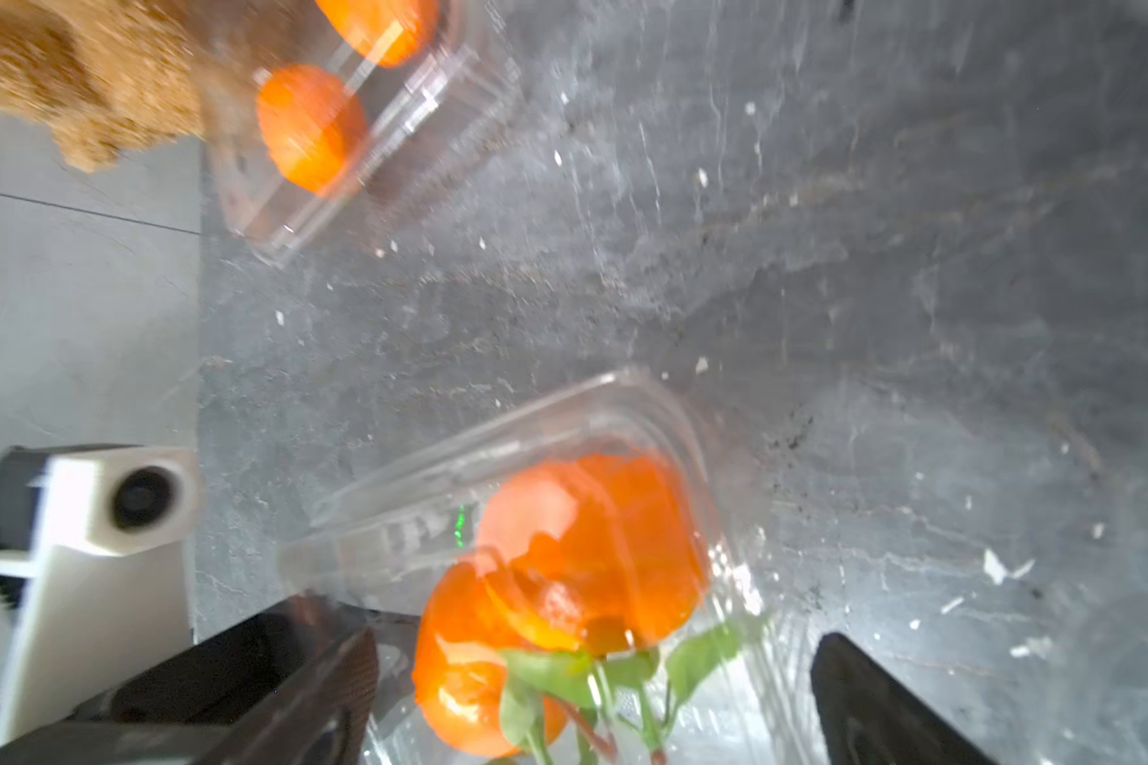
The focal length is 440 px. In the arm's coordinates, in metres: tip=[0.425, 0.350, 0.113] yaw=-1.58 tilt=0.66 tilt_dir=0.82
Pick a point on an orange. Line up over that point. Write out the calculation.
Orange: at (311, 120)
Spot straight below the gripper: (721, 525)
Error right in the picture ≈ -0.196 m
Error up in the picture ≈ 0.175 m
Picture right, in the arm's axes = (cos(yaw), sin(yaw)) = (cos(-1.58), sin(-1.58)) = (-0.009, -1.000)
Picture up, in the arm's axes = (-sin(yaw), cos(yaw)) = (1.000, -0.009)
Move = error right × picture right + error up × picture up = -0.196 × (-0.009, -1.000) + 0.175 × (1.000, -0.009) = (0.177, 0.194) m
New position = tip + move = (0.425, 0.350) + (0.177, 0.194) = (0.602, 0.544) m
Distance to move = √(0.177² + 0.194²) = 0.263 m
Already lined up (within 0.02 m)? 0.263 ≥ 0.02, so no
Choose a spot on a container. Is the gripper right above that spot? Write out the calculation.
Container: at (435, 103)
Spot straight below the gripper: (721, 525)
Error right in the picture ≈ -0.155 m
Error up in the picture ≈ 0.194 m
Picture right, in the arm's axes = (cos(yaw), sin(yaw)) = (cos(-1.58), sin(-1.58)) = (-0.009, -1.000)
Picture up, in the arm's axes = (-sin(yaw), cos(yaw)) = (1.000, -0.009)
Move = error right × picture right + error up × picture up = -0.155 × (-0.009, -1.000) + 0.194 × (1.000, -0.009) = (0.195, 0.153) m
New position = tip + move = (0.425, 0.350) + (0.195, 0.153) = (0.620, 0.503) m
Distance to move = √(0.195² + 0.153²) = 0.248 m
Lined up (within 0.02 m)? 0.248 ≥ 0.02, so no
